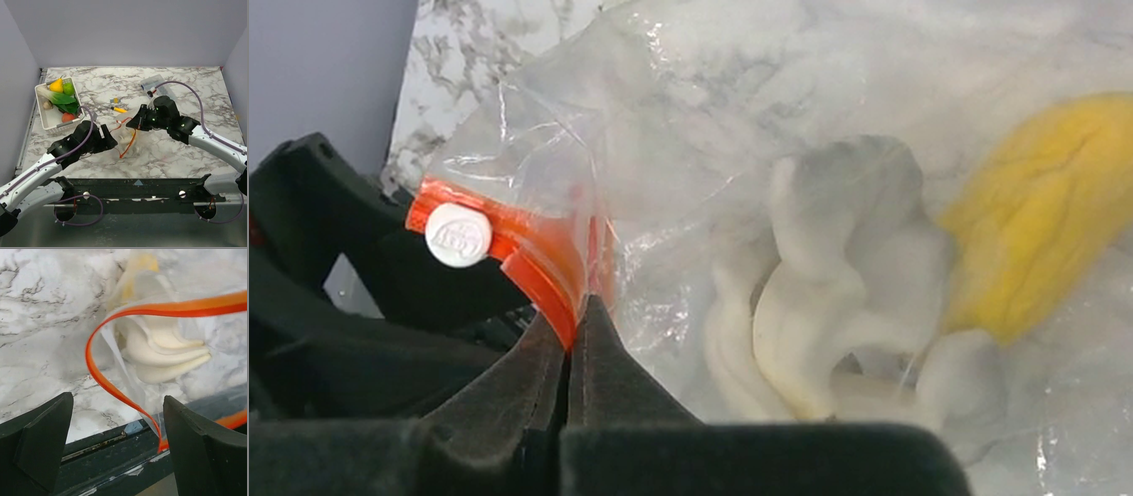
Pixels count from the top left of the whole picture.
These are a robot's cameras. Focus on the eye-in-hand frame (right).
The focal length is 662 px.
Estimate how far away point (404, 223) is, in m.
0.27
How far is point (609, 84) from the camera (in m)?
0.41
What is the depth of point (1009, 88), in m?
0.27
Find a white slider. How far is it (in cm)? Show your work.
Pixel: (458, 237)
Opposite edges: (426, 227), (489, 246)
Span in the image = √((489 - 426)² + (246 - 227)²) = 66 px
Physical span ≈ 1.5 cm
Distance = focal length · physical span / span in the image = 662 · 1.5 / 66 = 15.0 cm
